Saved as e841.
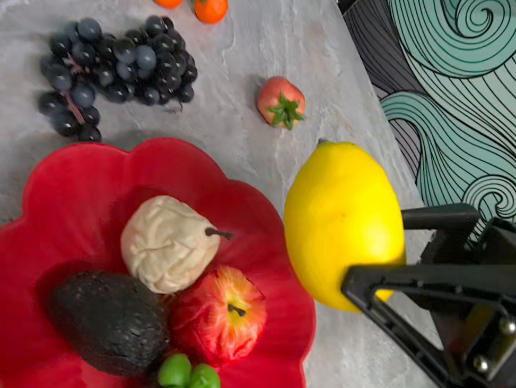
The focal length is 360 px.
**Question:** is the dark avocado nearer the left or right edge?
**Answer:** Left

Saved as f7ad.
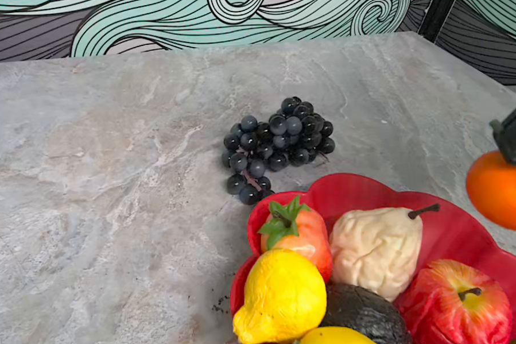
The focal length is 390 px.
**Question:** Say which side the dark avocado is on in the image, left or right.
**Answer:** Right

